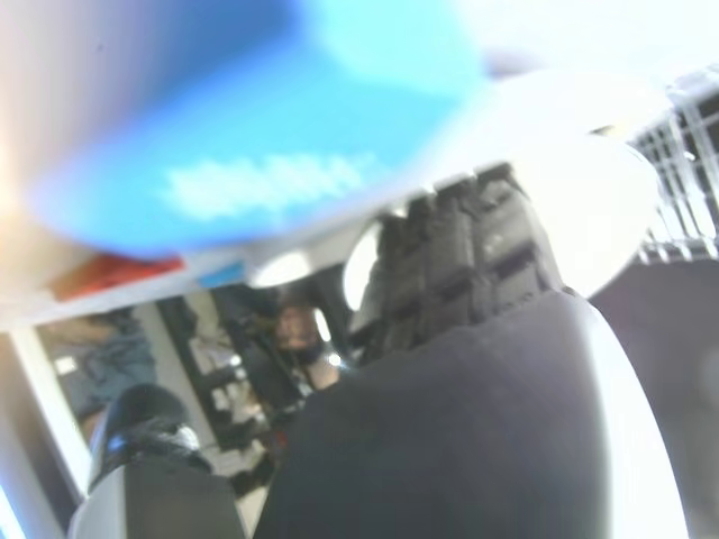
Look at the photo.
> Need to know if the spot at pixel (23, 428) is further from the camera than the spot at pixel (160, 307).
no
> By how much does the camera's distance to the spot at pixel (228, 343) exceed its distance to the spot at pixel (28, 392)?
Approximately 1.74 m.
> Depth estimate for the spot at pixel (203, 334), please.
Roughly 2.11 m.
> Tell me if the spot at pixel (188, 304) is beyond 2.9 m from the camera.
no
> Find the depth of the spot at pixel (255, 358).
About 2.14 m from the camera.
